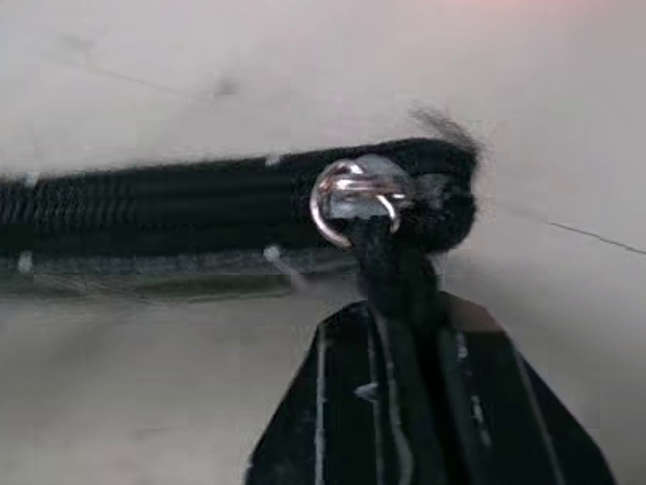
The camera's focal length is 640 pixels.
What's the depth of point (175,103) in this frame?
That's 0.320 metres.
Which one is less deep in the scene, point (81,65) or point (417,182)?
That's point (417,182).
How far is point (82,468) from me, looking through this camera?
It's about 0.194 metres away.
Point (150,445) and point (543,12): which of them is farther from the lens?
Probably point (543,12).
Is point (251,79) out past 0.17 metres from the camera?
Yes.
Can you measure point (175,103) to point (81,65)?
Best guess: 0.096 metres.
